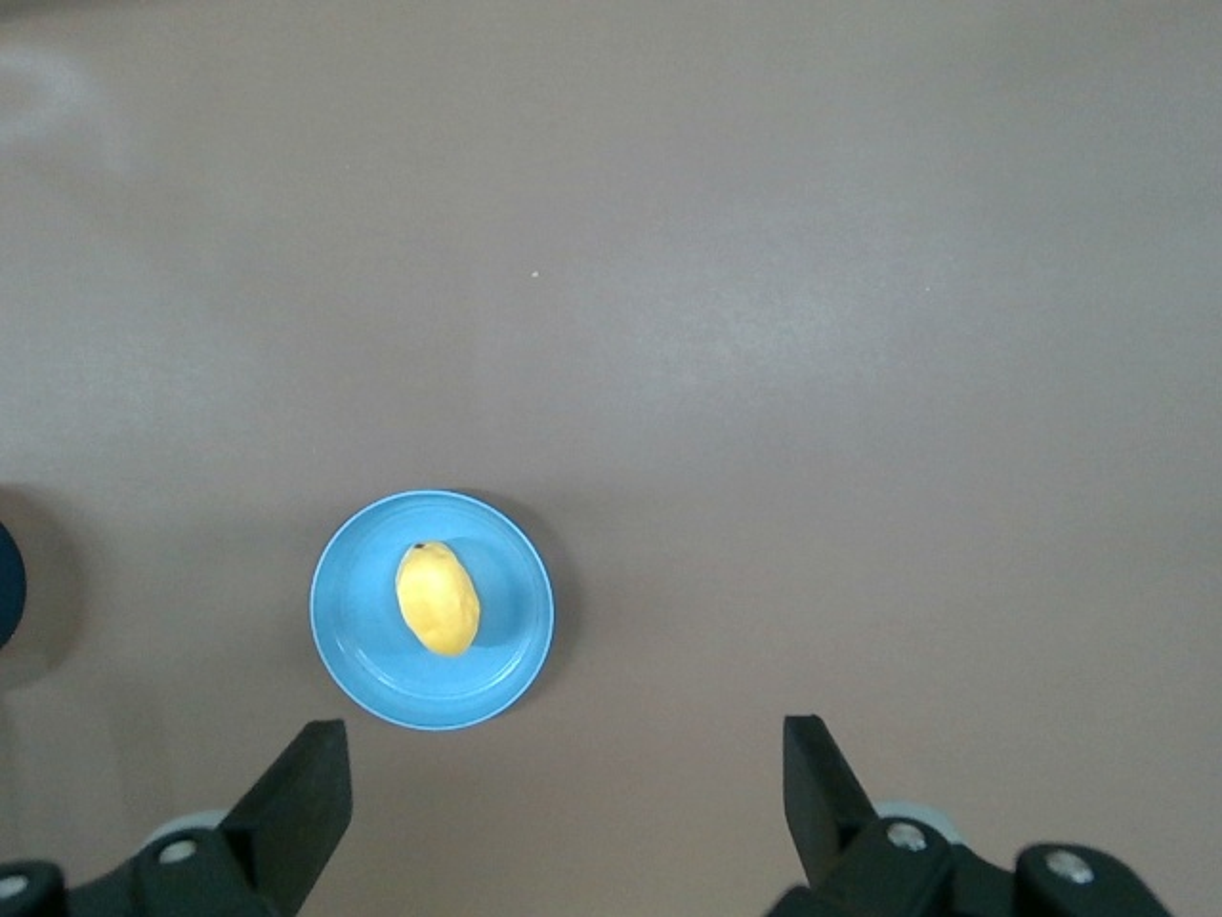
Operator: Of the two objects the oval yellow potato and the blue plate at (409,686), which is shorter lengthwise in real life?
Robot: The oval yellow potato.
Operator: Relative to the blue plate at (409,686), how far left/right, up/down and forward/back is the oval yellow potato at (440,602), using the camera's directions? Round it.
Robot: Right by 2 inches; up by 3 inches; back by 3 inches.
